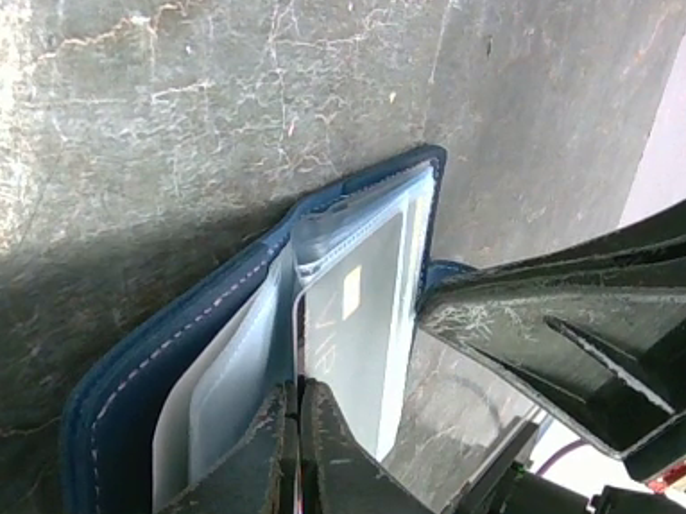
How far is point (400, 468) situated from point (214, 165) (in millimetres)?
206

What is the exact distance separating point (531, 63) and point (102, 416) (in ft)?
0.736

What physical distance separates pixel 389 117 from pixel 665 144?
617 mm

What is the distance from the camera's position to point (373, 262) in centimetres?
16.9

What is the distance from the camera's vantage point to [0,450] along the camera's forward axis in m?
0.100

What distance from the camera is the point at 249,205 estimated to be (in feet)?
0.454

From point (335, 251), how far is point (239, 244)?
21 mm

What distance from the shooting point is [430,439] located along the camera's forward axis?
0.326 metres

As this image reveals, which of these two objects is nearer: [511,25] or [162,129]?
[162,129]

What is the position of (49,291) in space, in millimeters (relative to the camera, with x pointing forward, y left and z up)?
(100, 43, -5)

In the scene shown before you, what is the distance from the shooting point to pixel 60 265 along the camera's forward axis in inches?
3.94

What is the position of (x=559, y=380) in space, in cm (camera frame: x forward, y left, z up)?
(22.1, -6.8, -3.9)

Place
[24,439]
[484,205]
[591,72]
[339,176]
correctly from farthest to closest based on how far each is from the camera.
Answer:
[591,72], [484,205], [339,176], [24,439]

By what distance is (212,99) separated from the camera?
0.119m

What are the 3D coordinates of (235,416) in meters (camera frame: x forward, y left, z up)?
(0.129, 0.020, -0.030)

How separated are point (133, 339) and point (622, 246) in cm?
15.0

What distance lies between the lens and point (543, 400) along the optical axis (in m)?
0.215

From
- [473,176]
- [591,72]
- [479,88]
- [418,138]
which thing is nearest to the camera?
[418,138]

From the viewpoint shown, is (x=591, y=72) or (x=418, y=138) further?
(x=591, y=72)

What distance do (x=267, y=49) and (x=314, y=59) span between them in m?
0.017

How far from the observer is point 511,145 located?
28.5cm

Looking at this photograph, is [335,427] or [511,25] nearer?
[335,427]

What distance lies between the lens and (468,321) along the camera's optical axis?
204mm
